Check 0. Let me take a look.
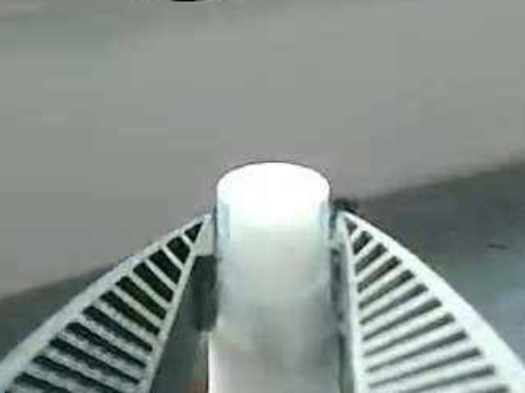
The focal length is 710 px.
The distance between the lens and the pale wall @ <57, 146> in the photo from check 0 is 0.500 m.
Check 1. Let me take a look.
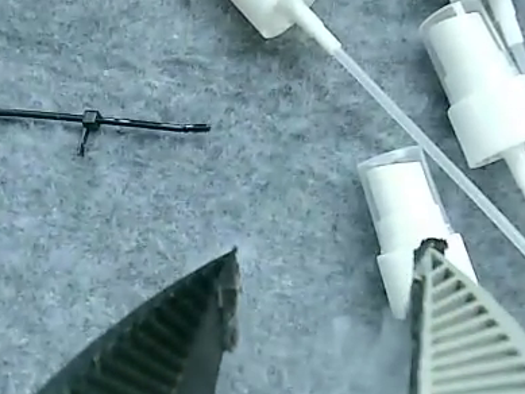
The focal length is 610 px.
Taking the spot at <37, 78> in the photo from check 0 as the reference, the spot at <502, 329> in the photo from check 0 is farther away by 0.119 m.
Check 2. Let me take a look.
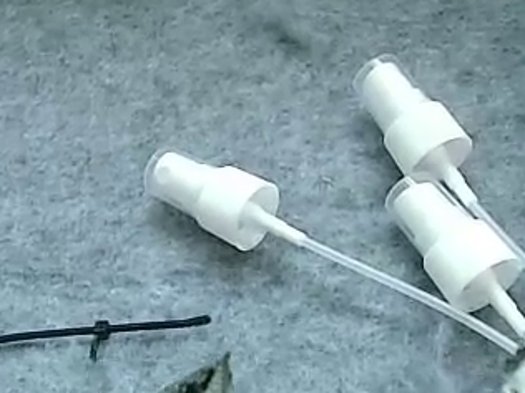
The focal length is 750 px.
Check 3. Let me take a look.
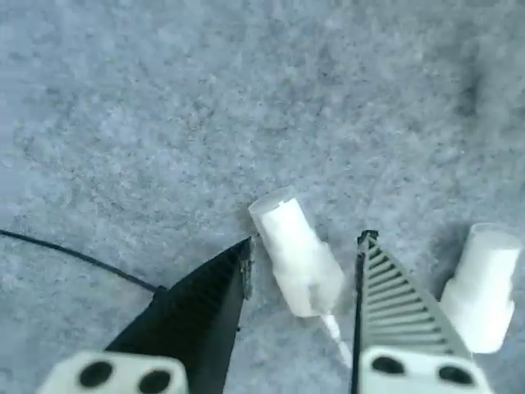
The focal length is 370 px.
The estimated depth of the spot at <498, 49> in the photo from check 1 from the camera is 0.156 m.
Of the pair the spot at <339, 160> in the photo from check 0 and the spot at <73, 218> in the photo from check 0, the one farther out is the spot at <339, 160> in the photo from check 0.
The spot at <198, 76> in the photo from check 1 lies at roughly 0.176 m from the camera.
